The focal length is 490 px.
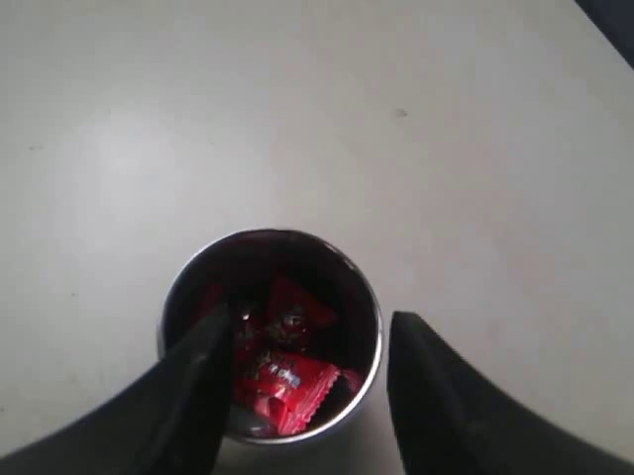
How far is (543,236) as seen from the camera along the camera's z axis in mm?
269

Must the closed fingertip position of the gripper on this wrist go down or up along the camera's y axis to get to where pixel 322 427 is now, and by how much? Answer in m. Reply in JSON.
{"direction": "down", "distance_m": 0.025}

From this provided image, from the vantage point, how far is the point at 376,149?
0.28 metres

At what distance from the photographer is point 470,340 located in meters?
0.23

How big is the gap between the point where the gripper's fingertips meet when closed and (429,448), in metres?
0.04

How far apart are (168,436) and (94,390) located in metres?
0.15

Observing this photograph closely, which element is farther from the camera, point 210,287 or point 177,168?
point 177,168

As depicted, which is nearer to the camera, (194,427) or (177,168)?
(194,427)

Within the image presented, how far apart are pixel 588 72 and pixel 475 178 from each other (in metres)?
0.14

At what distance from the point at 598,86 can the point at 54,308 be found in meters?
0.36

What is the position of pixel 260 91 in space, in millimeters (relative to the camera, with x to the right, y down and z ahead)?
(-33, -75, 294)

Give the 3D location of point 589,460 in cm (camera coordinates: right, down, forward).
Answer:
(3.4, 3.1, 6.1)

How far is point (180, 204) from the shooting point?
246 millimetres

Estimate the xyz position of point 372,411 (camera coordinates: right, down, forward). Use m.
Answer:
(0.025, 0.083, 0.209)

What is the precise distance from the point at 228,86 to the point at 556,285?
0.21m

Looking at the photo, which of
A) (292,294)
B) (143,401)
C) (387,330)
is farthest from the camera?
(387,330)

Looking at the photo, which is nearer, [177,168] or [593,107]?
[177,168]

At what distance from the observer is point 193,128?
0.892 feet

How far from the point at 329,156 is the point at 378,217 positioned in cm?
4.6

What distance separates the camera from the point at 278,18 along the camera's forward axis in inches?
13.01

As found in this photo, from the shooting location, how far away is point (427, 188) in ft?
0.90

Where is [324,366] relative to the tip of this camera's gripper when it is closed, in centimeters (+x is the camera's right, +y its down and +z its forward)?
(0.4, 1.9, 4.5)

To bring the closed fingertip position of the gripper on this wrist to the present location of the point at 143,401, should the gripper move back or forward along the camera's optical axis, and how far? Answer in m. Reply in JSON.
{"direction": "back", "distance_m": 0.043}

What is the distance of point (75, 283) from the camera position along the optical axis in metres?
0.22

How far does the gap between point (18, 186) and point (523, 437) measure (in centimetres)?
24.5

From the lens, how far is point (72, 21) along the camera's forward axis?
30.0cm

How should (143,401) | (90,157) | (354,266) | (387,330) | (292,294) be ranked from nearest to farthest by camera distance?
1. (143,401)
2. (354,266)
3. (292,294)
4. (387,330)
5. (90,157)
